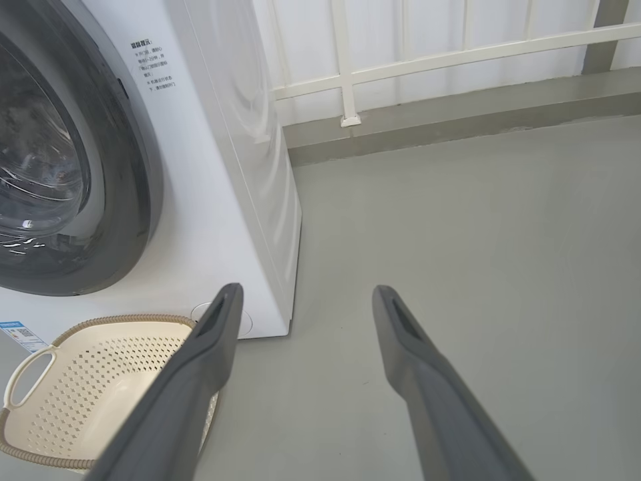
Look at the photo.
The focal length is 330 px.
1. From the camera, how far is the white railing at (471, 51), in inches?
About 39.9 inches
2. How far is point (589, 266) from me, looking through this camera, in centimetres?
About 59.3 centimetres
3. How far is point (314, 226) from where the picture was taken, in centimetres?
About 84.2 centimetres
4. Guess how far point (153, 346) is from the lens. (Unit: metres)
About 0.545 metres
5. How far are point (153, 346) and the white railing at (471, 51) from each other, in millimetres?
About 1166 millimetres
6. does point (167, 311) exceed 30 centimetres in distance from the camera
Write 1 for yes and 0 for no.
1
